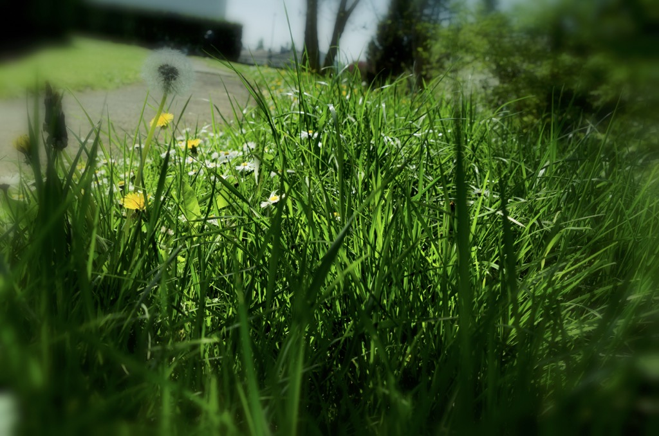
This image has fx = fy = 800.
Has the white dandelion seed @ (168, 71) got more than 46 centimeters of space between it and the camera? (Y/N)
Y
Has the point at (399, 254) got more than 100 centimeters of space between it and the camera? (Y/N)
N
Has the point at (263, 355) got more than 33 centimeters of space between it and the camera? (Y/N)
Y
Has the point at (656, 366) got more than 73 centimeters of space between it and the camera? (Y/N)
N
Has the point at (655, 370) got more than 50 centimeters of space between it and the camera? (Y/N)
N
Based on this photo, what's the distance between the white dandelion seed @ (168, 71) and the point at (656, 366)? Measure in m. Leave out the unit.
0.46
